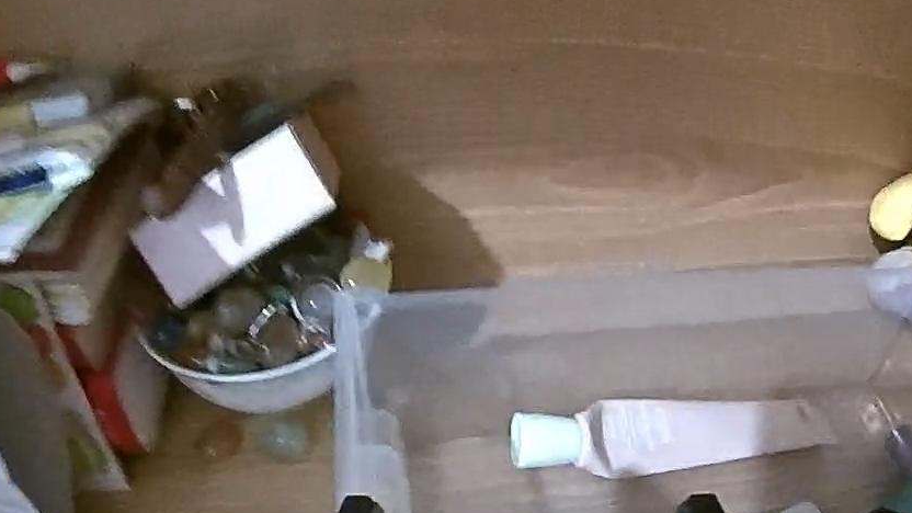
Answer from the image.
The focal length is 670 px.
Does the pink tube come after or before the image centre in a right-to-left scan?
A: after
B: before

B

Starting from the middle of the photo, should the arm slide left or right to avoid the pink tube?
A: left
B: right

A

